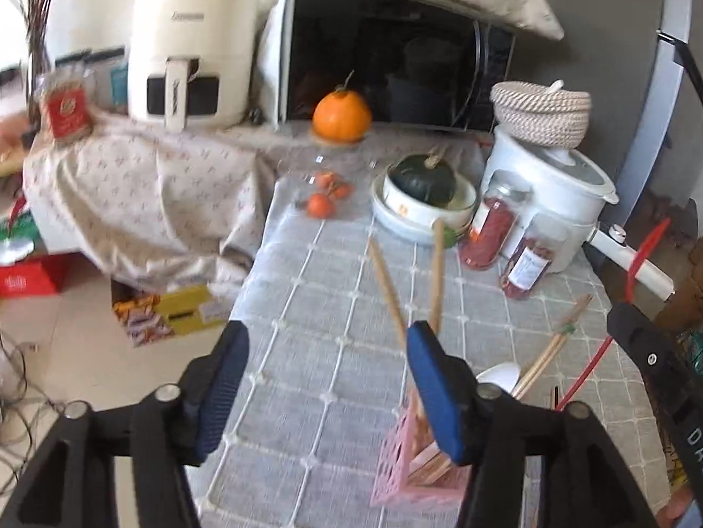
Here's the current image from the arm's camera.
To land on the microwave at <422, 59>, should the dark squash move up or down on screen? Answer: up
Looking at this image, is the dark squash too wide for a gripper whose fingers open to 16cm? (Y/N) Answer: N
